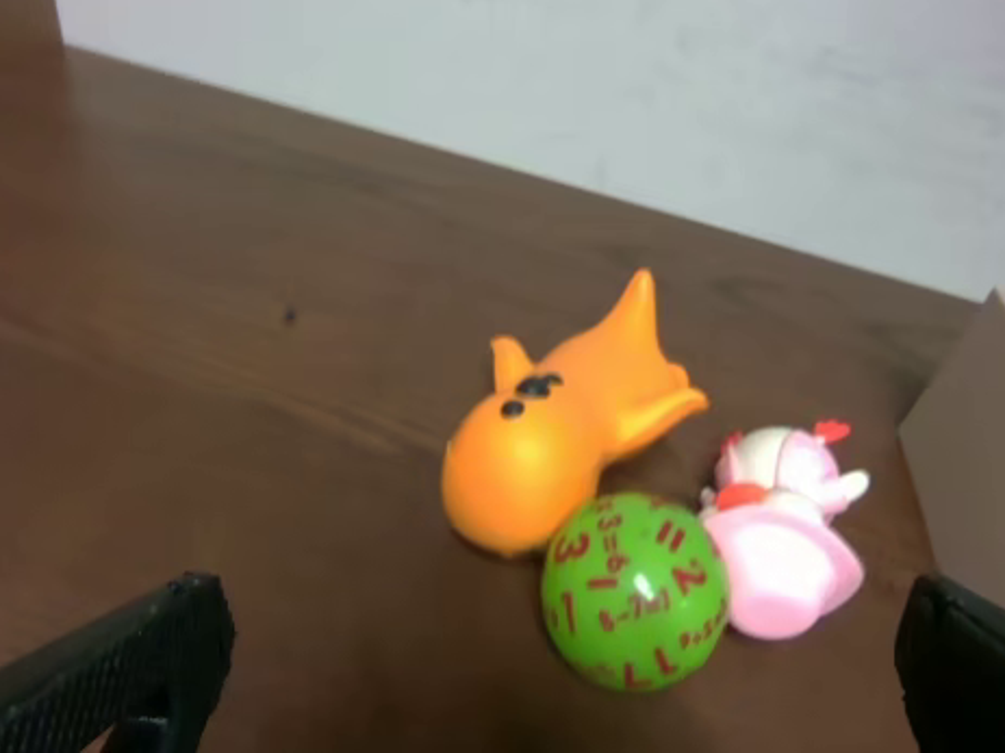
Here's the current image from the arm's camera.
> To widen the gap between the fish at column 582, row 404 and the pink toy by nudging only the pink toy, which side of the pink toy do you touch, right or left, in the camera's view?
left
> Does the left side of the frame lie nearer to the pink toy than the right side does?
no
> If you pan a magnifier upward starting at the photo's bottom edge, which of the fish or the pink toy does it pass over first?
the pink toy
